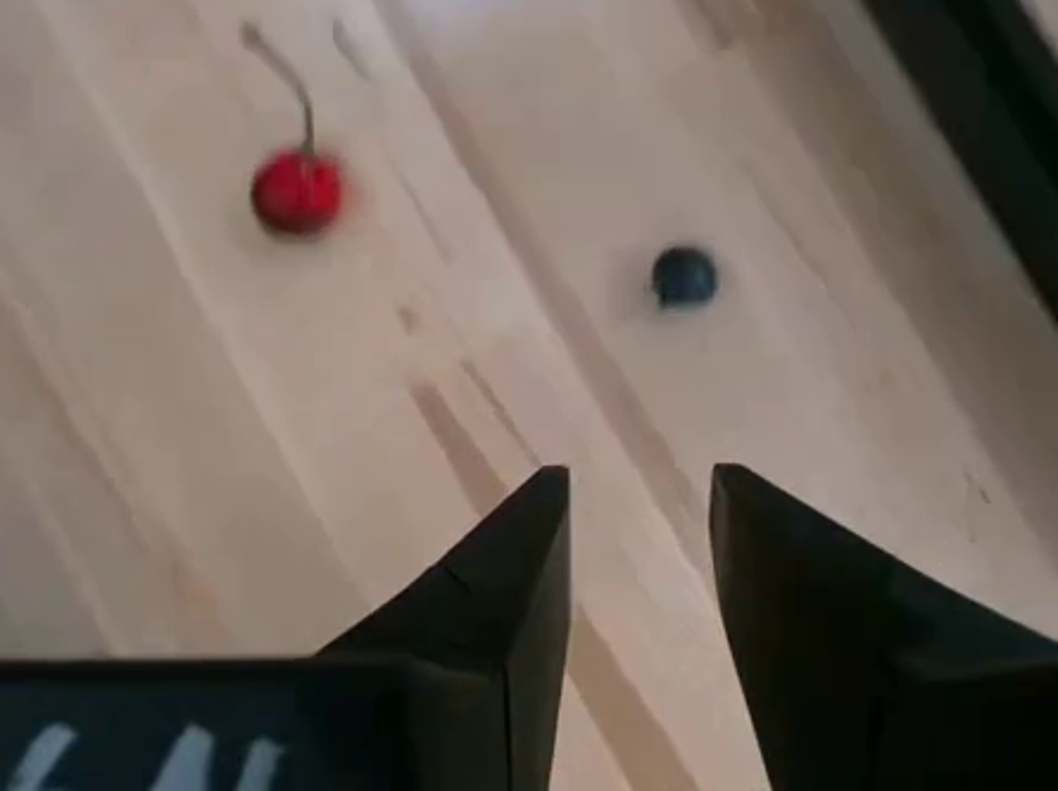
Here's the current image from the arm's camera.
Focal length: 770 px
- distance the dark berry near (685, 281) to the red cherry near (296, 191) (cm): 10
